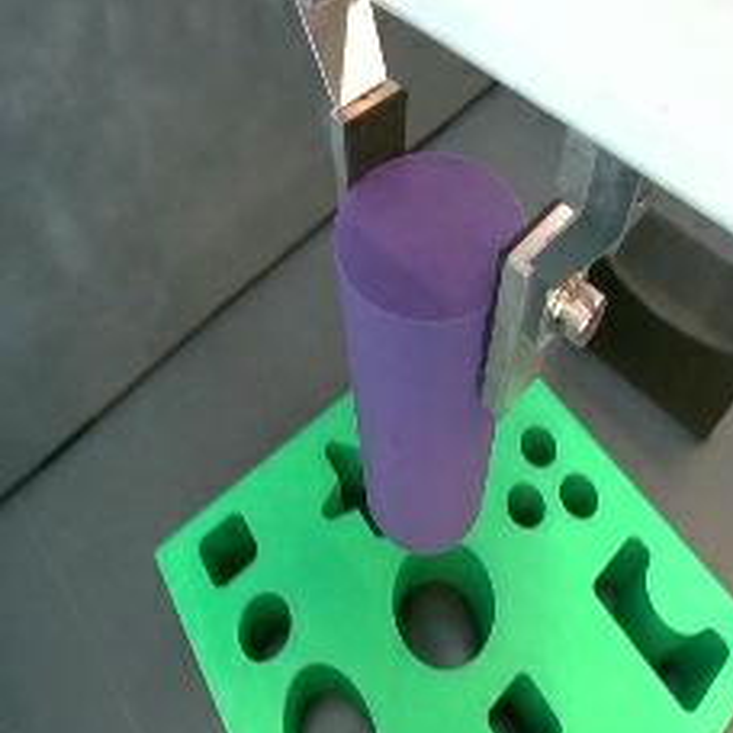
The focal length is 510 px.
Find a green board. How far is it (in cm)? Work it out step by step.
Pixel: (615, 657)
Opposite edges: (175, 601), (731, 601)
Size in the image = 731 - 175 = 556 px
True size ≈ 28.9 cm
Depth = focal length × true size / size in the image = 510 × 28.9 / 556 = 26.5 cm
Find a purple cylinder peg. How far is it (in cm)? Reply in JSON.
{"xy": [419, 242], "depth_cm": 13.4}
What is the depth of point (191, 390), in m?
0.373
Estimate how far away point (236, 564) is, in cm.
30.7
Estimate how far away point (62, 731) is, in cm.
27.3
